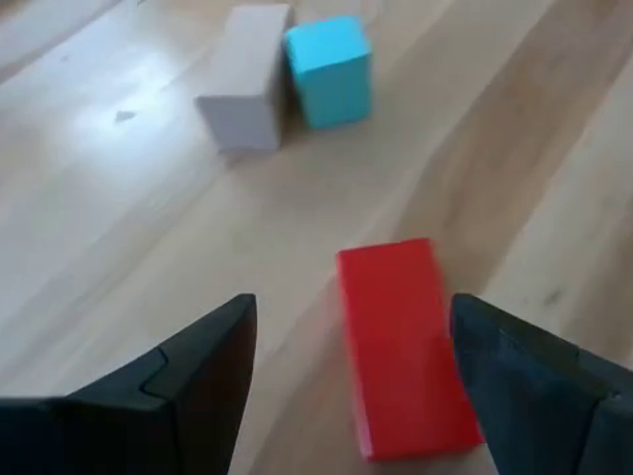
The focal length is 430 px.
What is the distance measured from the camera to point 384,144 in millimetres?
180

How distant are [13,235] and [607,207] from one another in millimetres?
233

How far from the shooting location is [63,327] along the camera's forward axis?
0.153 m

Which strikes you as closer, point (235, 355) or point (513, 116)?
point (235, 355)

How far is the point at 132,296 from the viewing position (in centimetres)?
15.7

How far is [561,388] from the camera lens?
6.5 centimetres

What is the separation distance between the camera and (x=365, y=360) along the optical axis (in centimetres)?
11.8

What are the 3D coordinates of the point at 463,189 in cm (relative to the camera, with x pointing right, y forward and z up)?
(5.7, 16.4, 1.9)

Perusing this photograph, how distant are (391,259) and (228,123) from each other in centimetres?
8.8

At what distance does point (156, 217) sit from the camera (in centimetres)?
17.4

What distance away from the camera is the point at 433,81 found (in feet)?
0.646

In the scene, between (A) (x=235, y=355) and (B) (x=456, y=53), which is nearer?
(A) (x=235, y=355)

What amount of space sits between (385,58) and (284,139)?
68 mm

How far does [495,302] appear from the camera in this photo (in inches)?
5.49

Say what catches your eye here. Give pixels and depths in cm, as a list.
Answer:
- red block [406, 346]: 11.9 cm

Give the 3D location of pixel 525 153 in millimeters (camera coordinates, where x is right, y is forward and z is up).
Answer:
(83, 170, 33)

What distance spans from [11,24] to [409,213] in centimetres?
27.7

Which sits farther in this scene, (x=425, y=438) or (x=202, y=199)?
(x=202, y=199)
